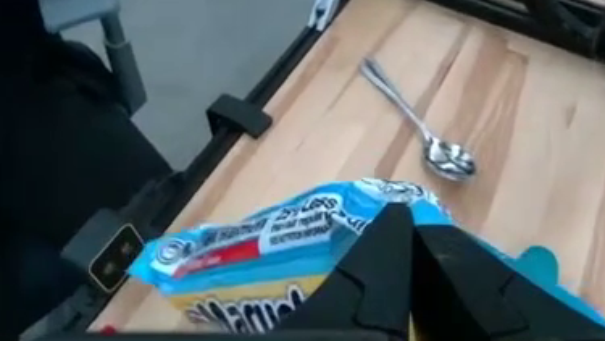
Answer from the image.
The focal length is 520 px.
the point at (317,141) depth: 49.3 cm.
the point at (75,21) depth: 71.8 cm.
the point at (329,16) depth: 58.0 cm.
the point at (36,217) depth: 79.1 cm.
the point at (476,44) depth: 56.0 cm.
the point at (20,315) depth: 75.7 cm.
